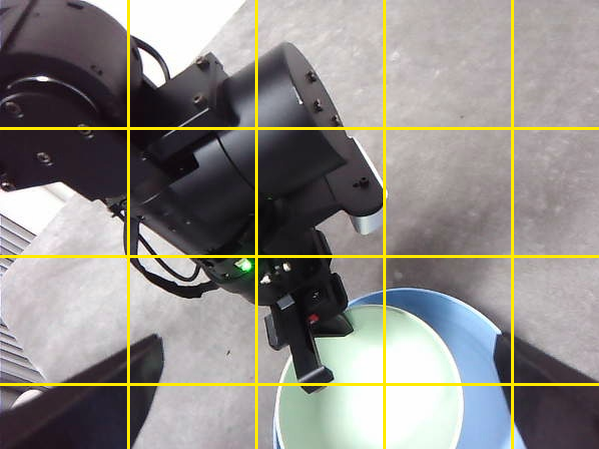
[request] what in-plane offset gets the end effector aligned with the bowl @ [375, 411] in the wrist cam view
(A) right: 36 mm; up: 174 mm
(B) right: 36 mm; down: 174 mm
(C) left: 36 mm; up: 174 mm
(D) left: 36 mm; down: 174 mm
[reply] (B)
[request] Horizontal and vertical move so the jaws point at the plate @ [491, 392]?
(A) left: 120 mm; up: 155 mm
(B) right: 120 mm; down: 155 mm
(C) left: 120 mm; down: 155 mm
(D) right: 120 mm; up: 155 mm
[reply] (B)
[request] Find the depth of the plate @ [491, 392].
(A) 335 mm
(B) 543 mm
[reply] (A)
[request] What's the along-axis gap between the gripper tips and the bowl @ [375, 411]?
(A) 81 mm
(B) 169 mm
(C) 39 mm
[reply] (B)
